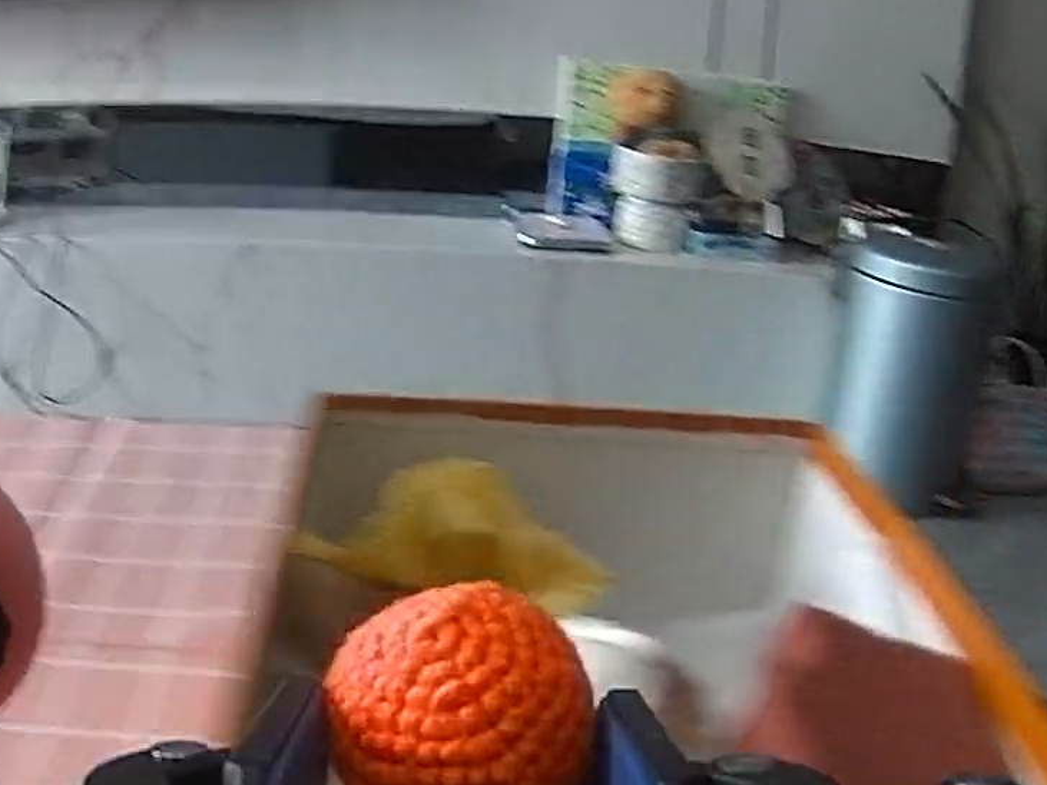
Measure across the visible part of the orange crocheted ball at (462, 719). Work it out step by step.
True size ≈ 3.1 cm
Endpoints: (335, 760), (586, 680)
Apparent size = √((586 - 335)² + (760 - 680)²) = 263 px
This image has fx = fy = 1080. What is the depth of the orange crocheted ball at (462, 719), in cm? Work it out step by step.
Distance = focal length × true size / apparent size = 1080 × 3.1 / 263 = 12.7 cm
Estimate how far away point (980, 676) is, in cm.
28.6
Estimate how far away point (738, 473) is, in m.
0.44
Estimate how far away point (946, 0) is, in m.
1.70
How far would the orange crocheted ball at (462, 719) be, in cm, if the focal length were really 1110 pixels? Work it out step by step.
Distance = focal length × true size / apparent size = 1110 × 3.1 / 263 = 13.1 cm
